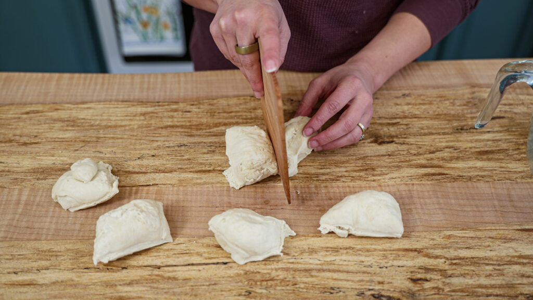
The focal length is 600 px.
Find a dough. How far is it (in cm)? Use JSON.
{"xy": [249, 235], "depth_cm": 59.5}
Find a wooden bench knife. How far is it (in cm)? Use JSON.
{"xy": [275, 123], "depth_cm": 59.0}
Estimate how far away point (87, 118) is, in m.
0.752
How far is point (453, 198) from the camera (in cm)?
66.2
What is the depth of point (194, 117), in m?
0.760
